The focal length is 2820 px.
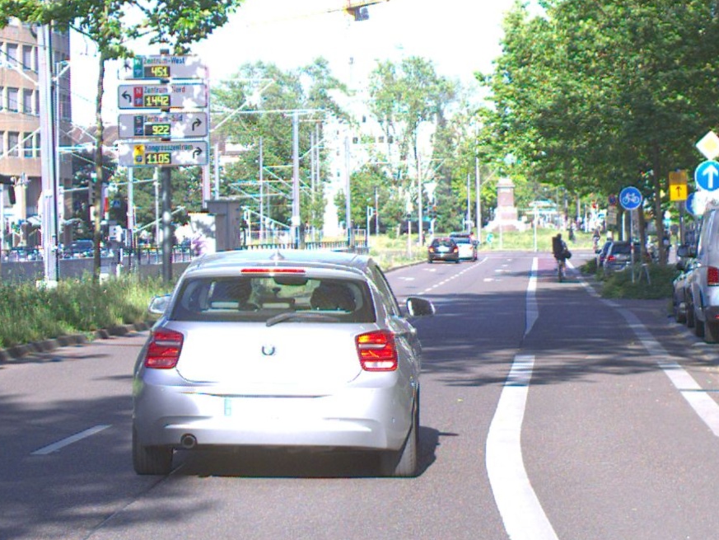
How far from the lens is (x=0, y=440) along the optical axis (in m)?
20.6

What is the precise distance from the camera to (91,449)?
64.4 feet

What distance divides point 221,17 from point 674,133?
2722 cm

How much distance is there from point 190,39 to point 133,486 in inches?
1344

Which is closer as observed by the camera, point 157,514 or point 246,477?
point 157,514

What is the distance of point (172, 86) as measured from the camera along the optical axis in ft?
187

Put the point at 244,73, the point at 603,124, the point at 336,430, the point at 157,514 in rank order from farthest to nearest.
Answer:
the point at 603,124, the point at 244,73, the point at 336,430, the point at 157,514

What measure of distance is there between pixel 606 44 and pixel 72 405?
52.1m

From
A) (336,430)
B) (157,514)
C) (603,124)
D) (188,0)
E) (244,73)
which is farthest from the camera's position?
(603,124)

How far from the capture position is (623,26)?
7684 cm

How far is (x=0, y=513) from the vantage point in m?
15.2

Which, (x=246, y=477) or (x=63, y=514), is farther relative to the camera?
(x=246, y=477)

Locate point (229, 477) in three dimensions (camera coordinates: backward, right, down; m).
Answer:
(-17.42, -0.80, 1.27)

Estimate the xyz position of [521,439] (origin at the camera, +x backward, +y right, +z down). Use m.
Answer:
(-21.11, 1.21, 1.25)

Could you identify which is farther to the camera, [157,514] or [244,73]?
[244,73]

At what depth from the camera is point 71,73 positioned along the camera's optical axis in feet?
222

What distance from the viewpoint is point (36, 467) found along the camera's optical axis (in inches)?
717

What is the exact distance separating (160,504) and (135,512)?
1.47 feet

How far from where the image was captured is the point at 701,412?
24639 mm

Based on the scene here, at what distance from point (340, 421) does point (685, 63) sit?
63.7 m

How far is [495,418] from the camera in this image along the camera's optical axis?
926 inches

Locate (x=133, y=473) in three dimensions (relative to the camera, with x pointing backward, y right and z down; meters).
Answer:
(-17.59, -1.41, 1.26)

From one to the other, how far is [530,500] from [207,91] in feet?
135
